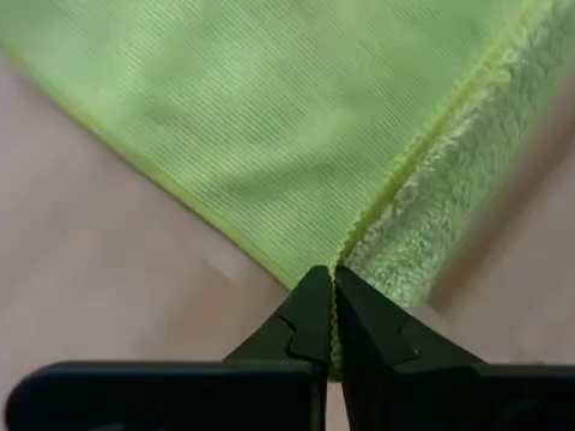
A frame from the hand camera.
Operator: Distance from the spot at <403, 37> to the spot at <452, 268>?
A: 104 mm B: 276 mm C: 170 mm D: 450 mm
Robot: A
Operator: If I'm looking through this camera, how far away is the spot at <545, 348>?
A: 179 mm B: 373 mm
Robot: A
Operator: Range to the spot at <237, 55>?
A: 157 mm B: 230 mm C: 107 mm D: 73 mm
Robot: A
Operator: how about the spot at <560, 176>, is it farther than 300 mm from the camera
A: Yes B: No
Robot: B
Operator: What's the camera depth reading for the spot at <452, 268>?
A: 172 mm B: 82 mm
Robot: A
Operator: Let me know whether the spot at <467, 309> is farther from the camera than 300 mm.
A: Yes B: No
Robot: B
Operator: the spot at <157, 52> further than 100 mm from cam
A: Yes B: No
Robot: A
